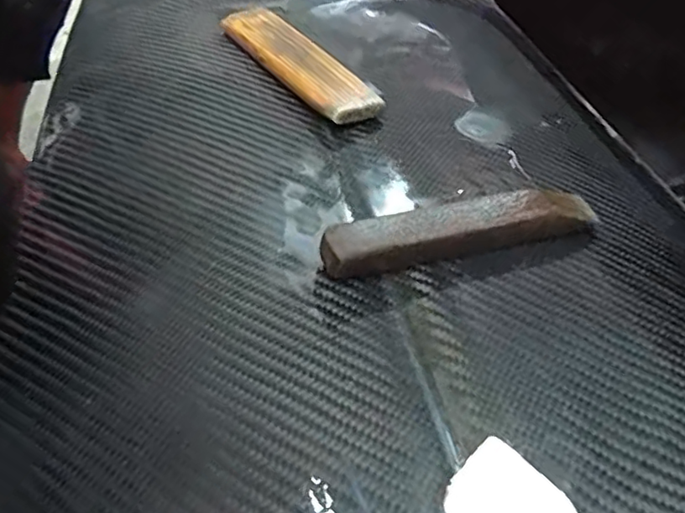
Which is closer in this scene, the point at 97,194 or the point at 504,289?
the point at 504,289

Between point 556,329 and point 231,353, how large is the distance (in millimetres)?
199

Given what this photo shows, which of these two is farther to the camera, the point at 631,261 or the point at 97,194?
the point at 97,194

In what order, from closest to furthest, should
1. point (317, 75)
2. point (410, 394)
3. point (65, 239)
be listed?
point (410, 394) < point (317, 75) < point (65, 239)

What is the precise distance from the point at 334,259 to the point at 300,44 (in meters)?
0.191

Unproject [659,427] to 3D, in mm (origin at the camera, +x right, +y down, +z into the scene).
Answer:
(180, 97, 328)

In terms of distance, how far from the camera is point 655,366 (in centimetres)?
33.3

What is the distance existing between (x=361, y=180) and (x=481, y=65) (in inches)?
7.07

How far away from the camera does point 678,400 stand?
327 mm

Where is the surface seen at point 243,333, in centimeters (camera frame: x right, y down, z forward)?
(-6.0, 4.7, 35.2)

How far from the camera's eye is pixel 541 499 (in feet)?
0.607

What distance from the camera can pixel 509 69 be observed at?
421 millimetres

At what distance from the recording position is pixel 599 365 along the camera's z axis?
1.128 ft

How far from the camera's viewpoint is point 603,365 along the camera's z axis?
13.51 inches

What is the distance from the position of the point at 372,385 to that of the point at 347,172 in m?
0.118

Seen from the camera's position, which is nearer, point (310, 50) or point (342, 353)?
point (342, 353)

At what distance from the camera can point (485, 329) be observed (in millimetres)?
364

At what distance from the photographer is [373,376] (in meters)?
0.322

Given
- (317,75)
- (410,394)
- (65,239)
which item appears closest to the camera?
(410,394)

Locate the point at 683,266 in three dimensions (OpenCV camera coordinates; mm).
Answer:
(194, 6, 329)

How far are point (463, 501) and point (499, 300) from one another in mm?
195

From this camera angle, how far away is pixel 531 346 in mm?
358

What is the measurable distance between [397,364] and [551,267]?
11.7 cm
